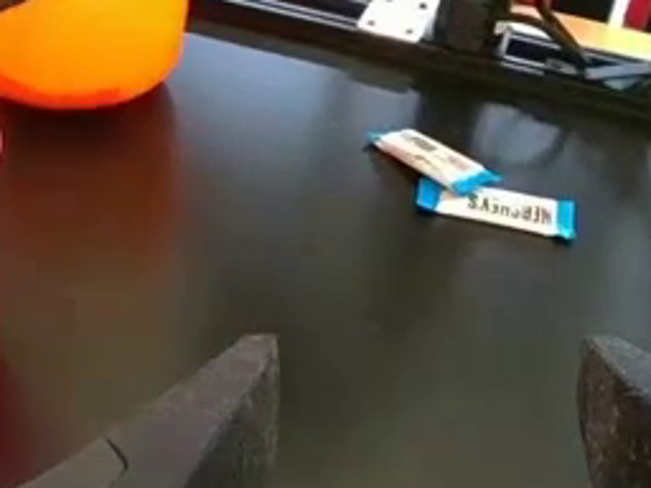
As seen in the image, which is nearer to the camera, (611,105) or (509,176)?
(509,176)

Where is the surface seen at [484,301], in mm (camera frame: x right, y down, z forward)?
(85, 31, 442)

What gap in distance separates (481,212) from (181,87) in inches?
9.03

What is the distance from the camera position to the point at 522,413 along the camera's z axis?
38.5cm

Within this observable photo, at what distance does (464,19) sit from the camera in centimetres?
61.3

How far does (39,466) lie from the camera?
33.6cm

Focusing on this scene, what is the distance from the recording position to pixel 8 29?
0.471 m

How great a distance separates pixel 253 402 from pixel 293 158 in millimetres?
443

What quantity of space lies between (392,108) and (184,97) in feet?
0.480

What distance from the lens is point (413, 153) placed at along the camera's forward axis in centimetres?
52.9

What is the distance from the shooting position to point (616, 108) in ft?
1.989

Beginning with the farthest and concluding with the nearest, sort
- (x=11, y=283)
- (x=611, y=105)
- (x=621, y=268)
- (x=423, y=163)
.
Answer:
1. (x=611, y=105)
2. (x=423, y=163)
3. (x=621, y=268)
4. (x=11, y=283)

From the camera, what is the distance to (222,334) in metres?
0.403

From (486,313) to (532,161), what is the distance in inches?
6.24

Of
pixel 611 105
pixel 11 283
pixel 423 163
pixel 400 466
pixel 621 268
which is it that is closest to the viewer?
pixel 400 466

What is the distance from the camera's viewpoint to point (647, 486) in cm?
8.5

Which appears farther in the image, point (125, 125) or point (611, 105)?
point (611, 105)

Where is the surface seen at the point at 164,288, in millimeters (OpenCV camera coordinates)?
(-83, 23, 422)

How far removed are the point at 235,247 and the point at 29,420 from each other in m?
0.147

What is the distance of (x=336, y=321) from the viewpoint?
418 millimetres

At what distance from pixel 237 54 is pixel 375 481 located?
0.375m

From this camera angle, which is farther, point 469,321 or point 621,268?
point 621,268

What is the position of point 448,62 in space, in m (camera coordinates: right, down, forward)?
(0.094, -0.139, 0.627)
